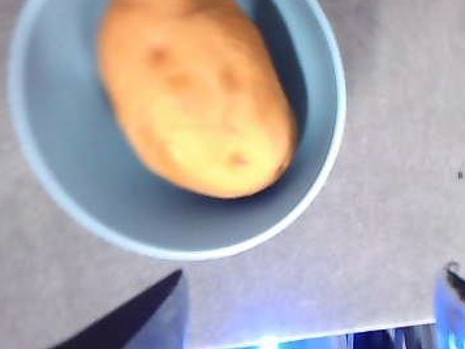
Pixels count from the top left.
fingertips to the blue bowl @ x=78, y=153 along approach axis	105 mm
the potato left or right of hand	left
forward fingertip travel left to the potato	85 mm
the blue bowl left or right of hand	left
